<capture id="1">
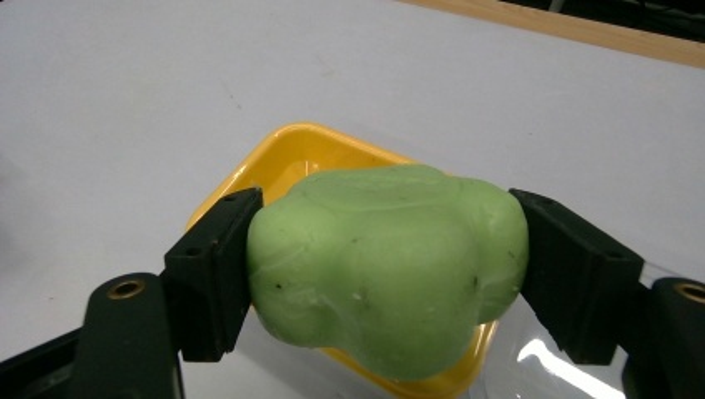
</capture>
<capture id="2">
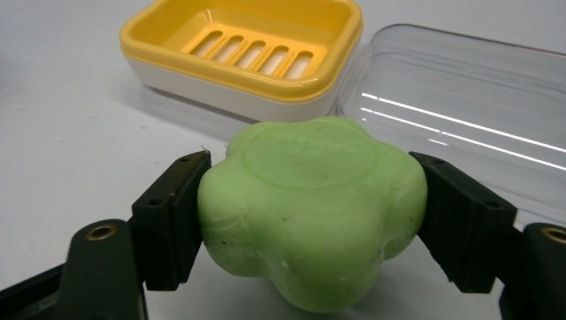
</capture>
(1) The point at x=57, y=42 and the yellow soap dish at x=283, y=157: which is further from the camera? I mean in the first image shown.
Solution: The point at x=57, y=42.
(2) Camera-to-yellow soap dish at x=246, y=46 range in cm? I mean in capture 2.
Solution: Roughly 19.9 centimeters.
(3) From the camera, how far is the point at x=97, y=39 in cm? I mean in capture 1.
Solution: Roughly 31.4 centimeters.
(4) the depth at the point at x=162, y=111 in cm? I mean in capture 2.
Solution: Roughly 17.8 centimeters.
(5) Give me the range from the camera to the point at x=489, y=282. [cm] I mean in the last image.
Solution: Roughly 7.0 centimeters.
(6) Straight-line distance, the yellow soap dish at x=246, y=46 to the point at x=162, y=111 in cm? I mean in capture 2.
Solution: Roughly 7.2 centimeters.
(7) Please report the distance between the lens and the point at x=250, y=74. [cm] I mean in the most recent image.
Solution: Roughly 13.9 centimeters.
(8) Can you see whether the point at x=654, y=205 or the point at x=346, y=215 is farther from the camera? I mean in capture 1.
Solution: The point at x=654, y=205.
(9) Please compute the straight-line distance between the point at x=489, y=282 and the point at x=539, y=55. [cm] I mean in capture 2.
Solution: Roughly 19.8 centimeters.
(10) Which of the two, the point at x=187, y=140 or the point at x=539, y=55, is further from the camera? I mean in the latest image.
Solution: The point at x=539, y=55.
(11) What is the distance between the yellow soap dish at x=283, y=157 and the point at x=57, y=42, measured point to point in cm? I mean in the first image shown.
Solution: Roughly 27.7 centimeters.
